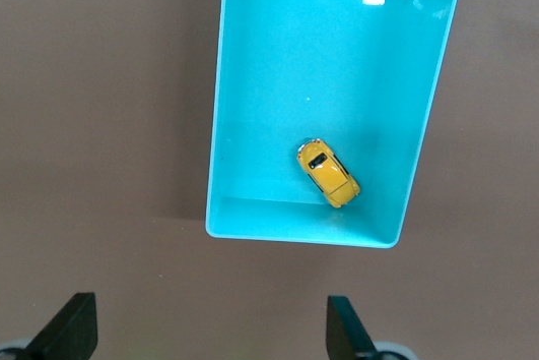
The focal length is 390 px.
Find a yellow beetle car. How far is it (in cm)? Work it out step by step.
Position in the image: (321, 164)
Opposite edges: (304, 143), (350, 200)
Apparent size = √((350 - 304)² + (200 - 143)²) = 73 px
Physical size ≈ 10.4 cm
Distance from the camera = focal length × physical size / apparent size = 390 × 10.4 / 73 = 55.6 cm
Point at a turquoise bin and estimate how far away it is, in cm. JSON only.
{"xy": [332, 43], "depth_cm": 51.0}
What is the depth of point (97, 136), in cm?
53.9
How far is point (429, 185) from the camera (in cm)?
57.6
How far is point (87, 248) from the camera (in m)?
0.592
